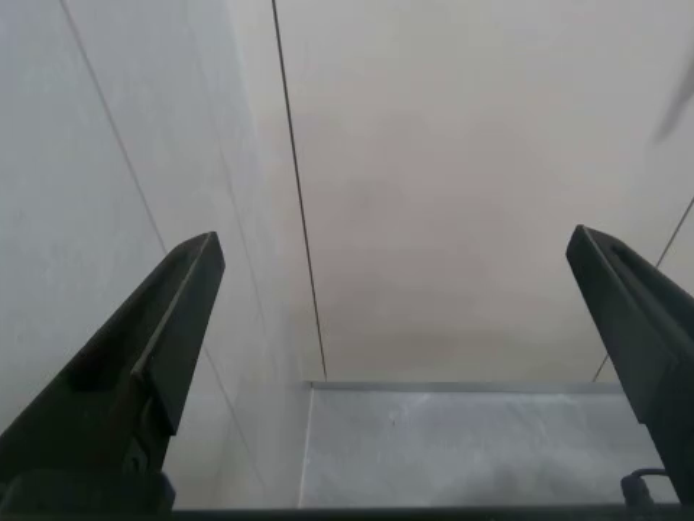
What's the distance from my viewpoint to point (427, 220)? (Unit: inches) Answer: About 21.9 inches from the camera.
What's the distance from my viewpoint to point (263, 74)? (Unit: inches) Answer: About 17.7 inches from the camera.
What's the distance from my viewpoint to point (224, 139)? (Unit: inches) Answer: About 15.4 inches from the camera.
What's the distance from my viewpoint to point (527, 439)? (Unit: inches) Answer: About 29.1 inches from the camera.
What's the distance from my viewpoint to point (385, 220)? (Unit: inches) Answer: About 22.0 inches from the camera.
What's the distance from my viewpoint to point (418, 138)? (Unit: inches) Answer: About 19.1 inches from the camera.
